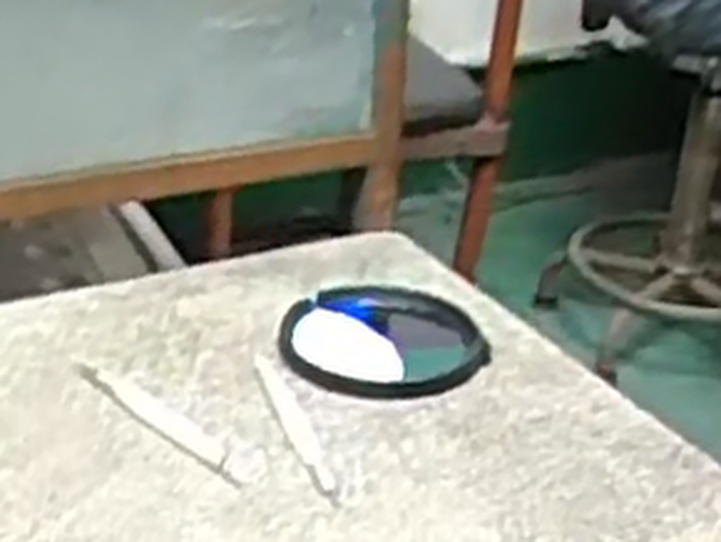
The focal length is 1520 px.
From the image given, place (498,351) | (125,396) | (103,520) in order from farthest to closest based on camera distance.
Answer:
(498,351)
(125,396)
(103,520)

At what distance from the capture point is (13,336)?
2.920 feet

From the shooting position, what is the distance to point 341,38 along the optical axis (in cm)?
102.3

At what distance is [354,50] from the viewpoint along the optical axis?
1030 mm

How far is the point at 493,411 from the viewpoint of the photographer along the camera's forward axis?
0.876m

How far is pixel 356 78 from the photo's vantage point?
1.041 metres

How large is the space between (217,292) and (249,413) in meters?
0.161

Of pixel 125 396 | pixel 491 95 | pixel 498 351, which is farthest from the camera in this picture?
pixel 491 95

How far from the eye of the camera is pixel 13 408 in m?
0.834

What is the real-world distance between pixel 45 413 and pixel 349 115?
0.333 metres

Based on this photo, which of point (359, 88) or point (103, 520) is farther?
point (359, 88)

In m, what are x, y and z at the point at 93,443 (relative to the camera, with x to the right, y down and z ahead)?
(-0.141, 0.091, 0.801)

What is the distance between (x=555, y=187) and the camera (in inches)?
108.10

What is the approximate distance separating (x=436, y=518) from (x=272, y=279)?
27.9 cm

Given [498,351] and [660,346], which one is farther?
[660,346]

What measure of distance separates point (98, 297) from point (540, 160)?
1.872 m

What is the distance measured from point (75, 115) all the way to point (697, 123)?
4.182 ft

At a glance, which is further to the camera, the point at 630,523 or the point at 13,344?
the point at 13,344

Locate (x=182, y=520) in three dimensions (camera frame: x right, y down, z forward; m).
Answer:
(-0.088, 0.123, 0.745)

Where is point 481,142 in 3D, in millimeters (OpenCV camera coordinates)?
(141, -149, 1775)

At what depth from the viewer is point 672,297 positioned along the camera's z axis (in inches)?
81.38

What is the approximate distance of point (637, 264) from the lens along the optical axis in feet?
7.198

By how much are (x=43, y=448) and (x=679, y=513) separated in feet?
1.104
